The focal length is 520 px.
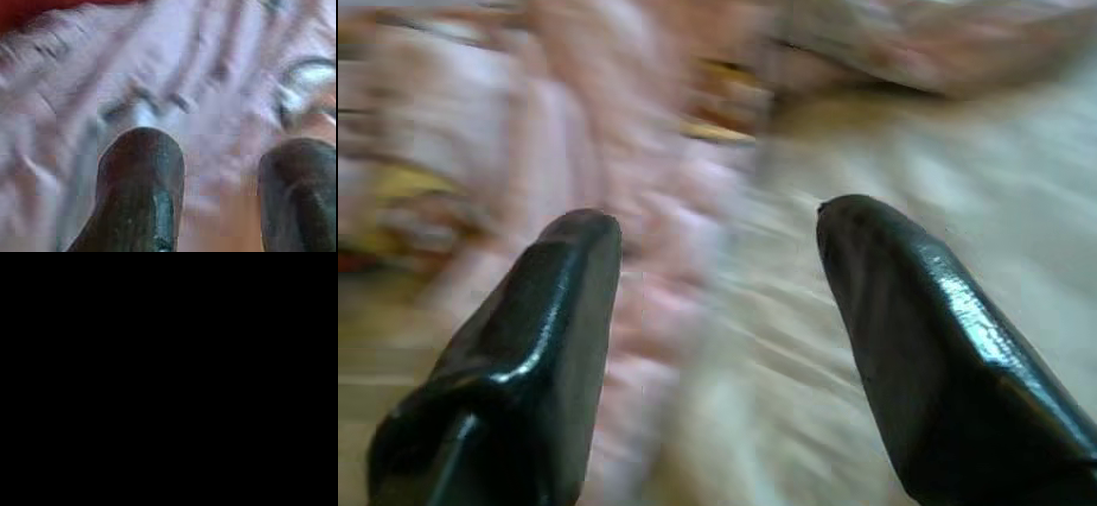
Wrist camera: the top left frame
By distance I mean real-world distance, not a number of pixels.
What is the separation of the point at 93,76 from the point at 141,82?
0.110ft

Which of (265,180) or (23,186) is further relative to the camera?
(23,186)

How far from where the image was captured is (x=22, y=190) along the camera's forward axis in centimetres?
29.3

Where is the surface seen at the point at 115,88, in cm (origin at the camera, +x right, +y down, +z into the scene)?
(-3.6, -2.5, 35.8)

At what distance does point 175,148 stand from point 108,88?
25.6 cm

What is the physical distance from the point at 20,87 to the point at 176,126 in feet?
0.356

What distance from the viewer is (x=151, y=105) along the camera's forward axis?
1.182 feet

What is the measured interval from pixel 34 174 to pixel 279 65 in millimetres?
271

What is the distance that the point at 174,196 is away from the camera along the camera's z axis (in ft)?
0.282

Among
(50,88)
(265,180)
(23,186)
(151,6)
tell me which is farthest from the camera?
(151,6)

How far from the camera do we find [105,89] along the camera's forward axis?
0.353 m

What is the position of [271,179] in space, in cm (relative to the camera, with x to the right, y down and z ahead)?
(1.9, 1.0, 9.6)

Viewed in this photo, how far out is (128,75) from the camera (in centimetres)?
37.0

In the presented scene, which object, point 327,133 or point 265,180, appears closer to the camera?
point 265,180

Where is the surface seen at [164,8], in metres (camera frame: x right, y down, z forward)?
(-0.003, -0.102, 0.455)

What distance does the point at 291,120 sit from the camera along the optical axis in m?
0.437

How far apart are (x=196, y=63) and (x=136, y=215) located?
1.191ft

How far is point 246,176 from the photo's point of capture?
36.1cm

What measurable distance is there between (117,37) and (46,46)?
0.215 feet

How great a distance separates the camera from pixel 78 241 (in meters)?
0.072

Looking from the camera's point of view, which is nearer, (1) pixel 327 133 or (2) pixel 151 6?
(1) pixel 327 133

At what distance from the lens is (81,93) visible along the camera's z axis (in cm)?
34.8

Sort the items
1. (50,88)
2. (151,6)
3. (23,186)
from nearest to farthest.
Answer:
(23,186), (50,88), (151,6)
